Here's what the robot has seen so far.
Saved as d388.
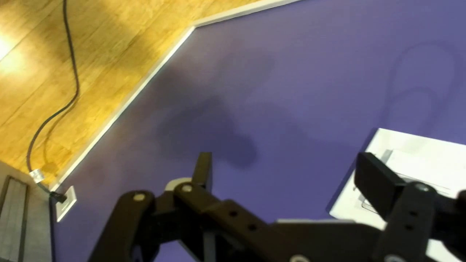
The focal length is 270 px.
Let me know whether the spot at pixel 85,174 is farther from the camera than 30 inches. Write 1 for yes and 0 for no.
1

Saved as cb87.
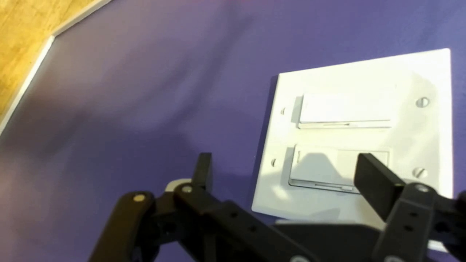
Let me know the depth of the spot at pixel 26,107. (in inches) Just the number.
33.5

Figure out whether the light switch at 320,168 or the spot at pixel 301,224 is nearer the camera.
spot at pixel 301,224

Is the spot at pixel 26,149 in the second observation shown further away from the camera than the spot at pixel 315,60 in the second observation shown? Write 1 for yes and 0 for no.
1

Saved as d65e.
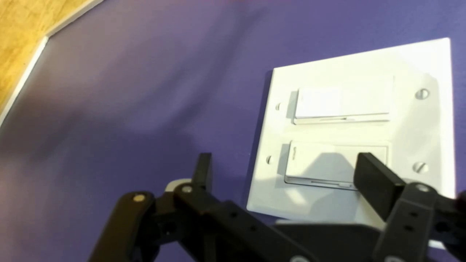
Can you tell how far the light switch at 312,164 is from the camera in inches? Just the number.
7.3

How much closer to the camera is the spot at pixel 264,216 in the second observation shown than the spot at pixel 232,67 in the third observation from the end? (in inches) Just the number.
21.2

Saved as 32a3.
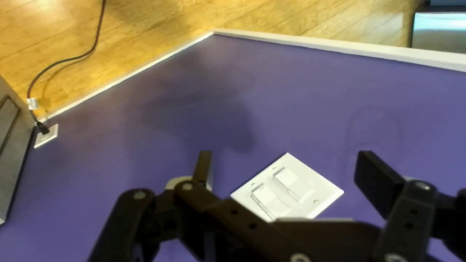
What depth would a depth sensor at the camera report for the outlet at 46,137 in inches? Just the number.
38.6

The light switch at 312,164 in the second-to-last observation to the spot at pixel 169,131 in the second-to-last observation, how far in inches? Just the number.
7.1

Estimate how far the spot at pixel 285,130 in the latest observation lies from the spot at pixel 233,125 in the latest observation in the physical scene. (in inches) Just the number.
5.3

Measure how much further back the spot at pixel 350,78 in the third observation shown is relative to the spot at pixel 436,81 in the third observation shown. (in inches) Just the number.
1.3

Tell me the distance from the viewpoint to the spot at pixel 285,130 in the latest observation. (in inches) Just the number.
20.9

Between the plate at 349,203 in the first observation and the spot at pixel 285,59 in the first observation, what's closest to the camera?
plate at 349,203 in the first observation

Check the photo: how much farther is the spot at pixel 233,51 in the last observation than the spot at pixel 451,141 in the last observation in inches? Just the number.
26.3

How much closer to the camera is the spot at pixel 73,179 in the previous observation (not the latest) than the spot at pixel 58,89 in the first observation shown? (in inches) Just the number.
26.7

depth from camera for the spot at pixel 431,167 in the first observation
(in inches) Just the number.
10.8

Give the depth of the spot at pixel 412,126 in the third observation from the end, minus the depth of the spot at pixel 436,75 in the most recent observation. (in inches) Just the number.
-13.3

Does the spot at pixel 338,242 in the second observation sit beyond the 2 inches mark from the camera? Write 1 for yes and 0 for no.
1

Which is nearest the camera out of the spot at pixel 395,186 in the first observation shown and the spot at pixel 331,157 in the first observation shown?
spot at pixel 395,186 in the first observation shown

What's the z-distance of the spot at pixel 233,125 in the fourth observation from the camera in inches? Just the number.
24.2

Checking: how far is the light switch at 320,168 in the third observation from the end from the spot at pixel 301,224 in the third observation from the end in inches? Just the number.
4.0

